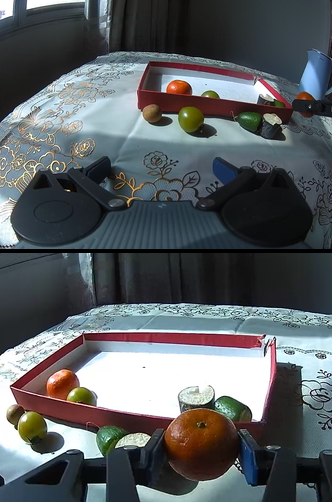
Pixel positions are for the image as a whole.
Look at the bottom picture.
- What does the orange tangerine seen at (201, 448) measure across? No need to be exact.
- About 0.03 m.
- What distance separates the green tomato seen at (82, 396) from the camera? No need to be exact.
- About 0.26 m.
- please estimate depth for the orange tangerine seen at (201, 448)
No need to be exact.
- About 0.11 m.
